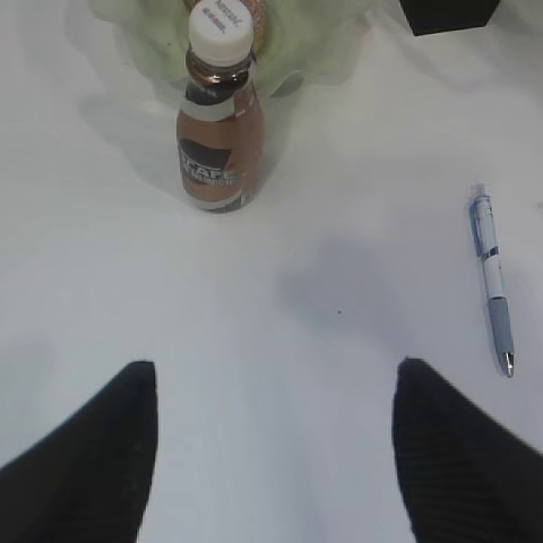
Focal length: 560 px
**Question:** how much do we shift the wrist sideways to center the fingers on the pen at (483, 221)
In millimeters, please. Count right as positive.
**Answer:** +160

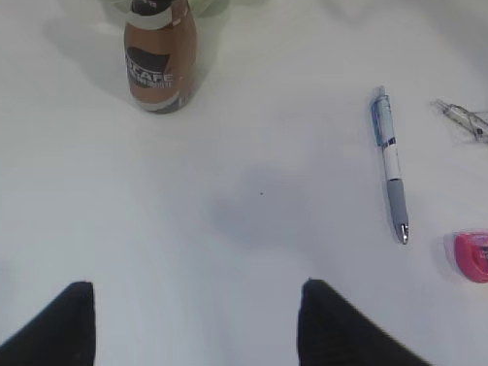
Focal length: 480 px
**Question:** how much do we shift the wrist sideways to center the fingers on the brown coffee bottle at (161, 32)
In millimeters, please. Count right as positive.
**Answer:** -23

